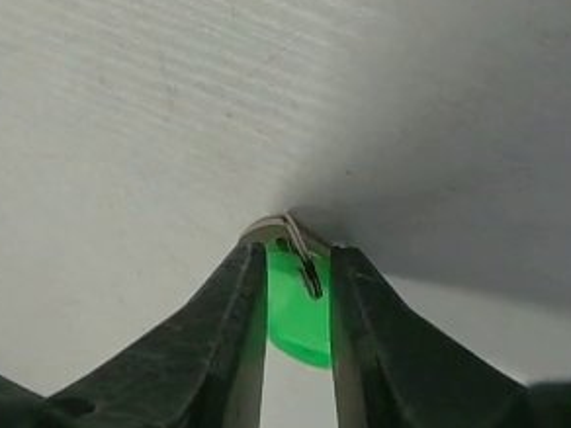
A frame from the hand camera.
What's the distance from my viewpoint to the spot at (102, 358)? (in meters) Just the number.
0.27

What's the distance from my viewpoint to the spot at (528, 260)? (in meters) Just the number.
0.13

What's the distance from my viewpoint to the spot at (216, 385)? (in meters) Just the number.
0.08

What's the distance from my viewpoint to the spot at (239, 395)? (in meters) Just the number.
0.09

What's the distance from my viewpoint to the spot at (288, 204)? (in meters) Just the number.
0.15

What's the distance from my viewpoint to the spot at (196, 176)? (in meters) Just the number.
0.15

